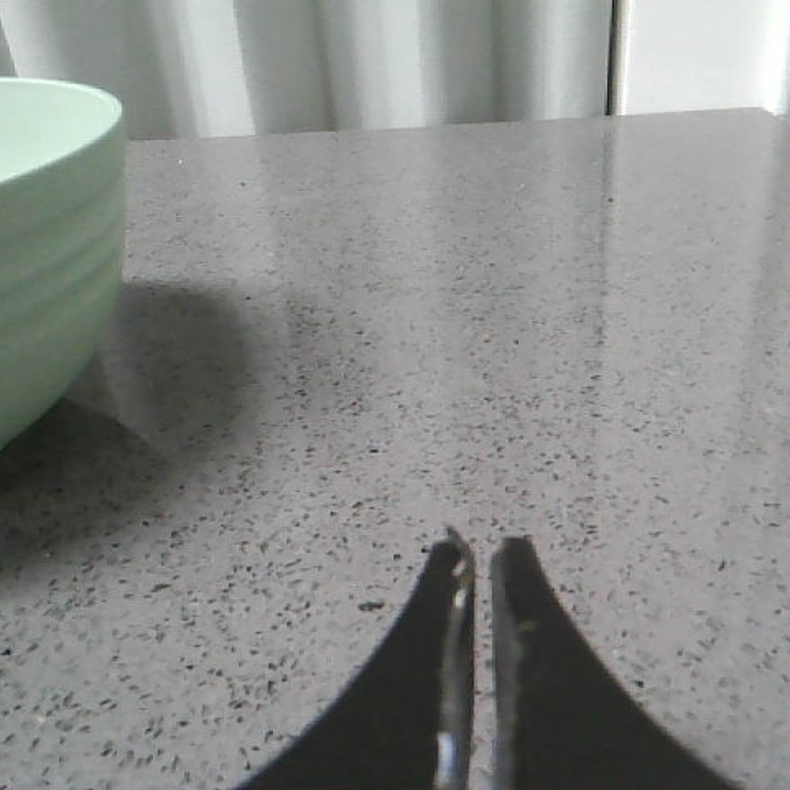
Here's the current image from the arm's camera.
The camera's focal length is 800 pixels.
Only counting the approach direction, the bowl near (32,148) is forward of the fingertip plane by 20.9 centimetres.
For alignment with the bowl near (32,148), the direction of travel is left.
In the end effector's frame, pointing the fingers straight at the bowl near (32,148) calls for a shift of 15.7 centimetres to the left and 4.5 centimetres up.
